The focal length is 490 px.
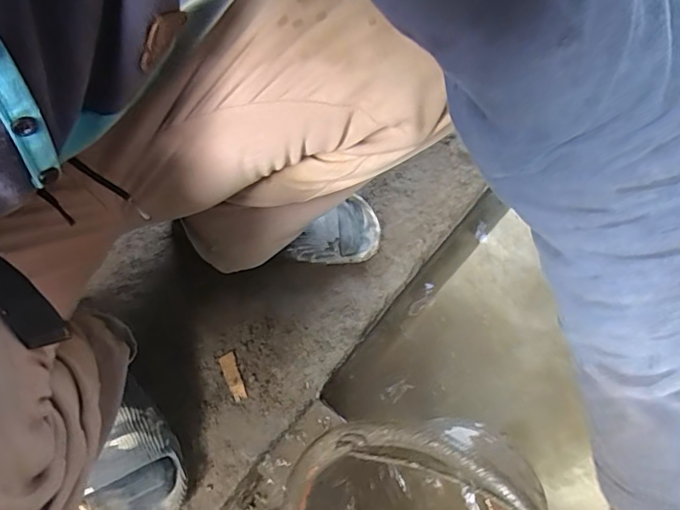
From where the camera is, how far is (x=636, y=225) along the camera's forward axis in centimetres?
23.8

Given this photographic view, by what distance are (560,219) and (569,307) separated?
54 mm

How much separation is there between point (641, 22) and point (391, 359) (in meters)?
0.578

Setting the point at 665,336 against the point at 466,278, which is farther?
the point at 466,278

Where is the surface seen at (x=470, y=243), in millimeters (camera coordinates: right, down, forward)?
(209, -19, 788)

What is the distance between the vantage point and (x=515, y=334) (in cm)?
72.3

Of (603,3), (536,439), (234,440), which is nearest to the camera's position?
(603,3)

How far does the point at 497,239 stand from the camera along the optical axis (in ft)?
2.628

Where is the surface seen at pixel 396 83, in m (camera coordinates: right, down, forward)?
(0.029, -0.089, 0.256)

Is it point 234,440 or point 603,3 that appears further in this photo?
point 234,440

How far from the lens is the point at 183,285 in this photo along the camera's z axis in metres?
0.660

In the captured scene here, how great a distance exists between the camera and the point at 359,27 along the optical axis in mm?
247

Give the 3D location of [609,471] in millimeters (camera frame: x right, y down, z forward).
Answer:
(160, 129, 292)

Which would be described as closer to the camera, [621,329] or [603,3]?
[603,3]

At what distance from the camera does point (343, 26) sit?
0.824ft

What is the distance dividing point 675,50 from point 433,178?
1.739ft

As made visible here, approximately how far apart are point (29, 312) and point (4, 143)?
3.07 inches

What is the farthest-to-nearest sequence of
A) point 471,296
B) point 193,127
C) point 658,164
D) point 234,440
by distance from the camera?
1. point 471,296
2. point 234,440
3. point 193,127
4. point 658,164

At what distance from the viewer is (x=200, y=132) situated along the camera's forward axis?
330mm

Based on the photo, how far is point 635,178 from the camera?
0.766 ft

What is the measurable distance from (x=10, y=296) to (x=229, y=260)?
37.7 centimetres

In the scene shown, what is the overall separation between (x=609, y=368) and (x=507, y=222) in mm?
566

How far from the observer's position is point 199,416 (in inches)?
22.88
